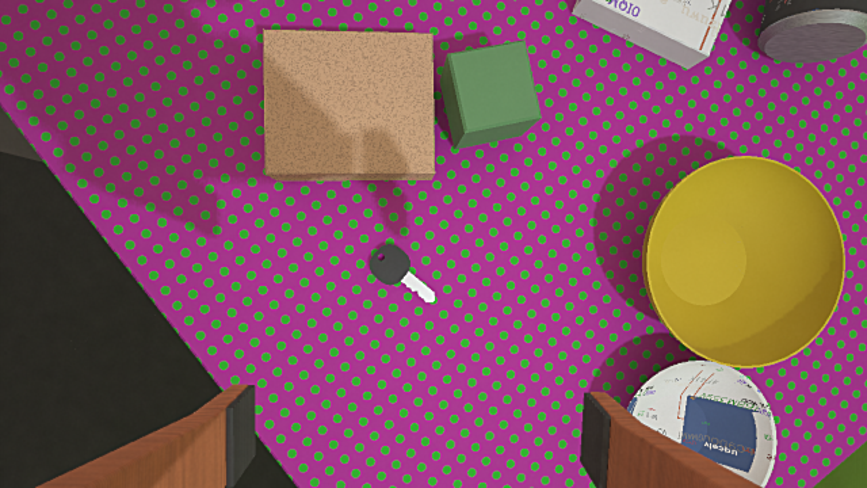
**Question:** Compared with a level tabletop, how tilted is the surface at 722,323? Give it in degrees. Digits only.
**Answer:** 41

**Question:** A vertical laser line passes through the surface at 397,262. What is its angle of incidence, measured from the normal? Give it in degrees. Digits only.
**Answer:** 0

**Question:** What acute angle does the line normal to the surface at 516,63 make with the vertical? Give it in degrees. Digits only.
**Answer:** 0

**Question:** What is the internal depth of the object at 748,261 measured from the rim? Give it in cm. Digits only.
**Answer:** 3

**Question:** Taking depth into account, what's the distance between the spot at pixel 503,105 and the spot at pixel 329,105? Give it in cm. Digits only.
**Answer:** 9

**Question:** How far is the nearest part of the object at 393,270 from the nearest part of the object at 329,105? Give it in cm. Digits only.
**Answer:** 4

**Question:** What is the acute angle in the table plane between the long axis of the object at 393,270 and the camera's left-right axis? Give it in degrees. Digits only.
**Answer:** 40

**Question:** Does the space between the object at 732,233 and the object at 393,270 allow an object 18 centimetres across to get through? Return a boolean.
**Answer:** false

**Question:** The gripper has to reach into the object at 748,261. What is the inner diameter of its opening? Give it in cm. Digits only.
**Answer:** 11

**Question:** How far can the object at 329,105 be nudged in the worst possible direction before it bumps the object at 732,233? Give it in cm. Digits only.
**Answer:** 12

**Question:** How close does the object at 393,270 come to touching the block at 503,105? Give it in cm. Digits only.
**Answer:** 7

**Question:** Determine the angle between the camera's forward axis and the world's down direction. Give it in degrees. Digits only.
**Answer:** 5

